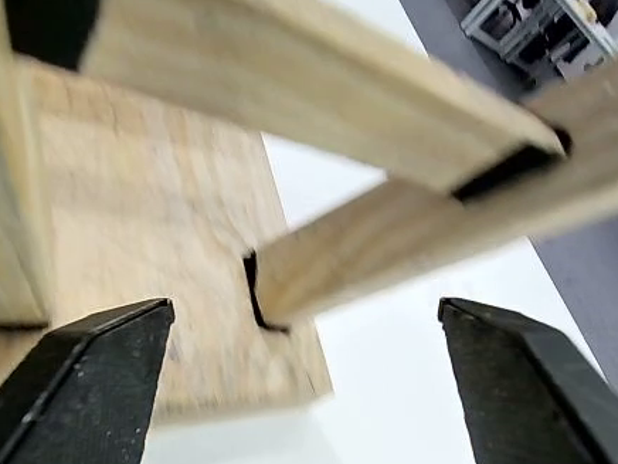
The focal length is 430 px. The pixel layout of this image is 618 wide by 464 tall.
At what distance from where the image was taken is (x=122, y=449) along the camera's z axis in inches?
2.93

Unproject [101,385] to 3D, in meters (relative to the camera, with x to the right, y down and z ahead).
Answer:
(-0.033, 0.025, 0.067)

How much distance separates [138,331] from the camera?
0.082 meters

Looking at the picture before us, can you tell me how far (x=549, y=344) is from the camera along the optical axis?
0.211 feet

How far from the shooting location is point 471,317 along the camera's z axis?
0.082m

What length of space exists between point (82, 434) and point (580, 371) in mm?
73

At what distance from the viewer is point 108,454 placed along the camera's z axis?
0.226 feet

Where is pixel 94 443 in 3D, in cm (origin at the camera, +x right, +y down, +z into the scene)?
(-3.4, 3.3, 6.4)

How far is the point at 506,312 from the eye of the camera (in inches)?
3.34

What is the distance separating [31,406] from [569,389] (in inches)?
2.78

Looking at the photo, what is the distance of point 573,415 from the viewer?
0.052 m

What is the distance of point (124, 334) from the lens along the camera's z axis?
7.5 cm

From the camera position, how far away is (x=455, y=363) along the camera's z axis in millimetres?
89

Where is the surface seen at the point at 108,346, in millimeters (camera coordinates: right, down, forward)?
(-33, 19, 69)
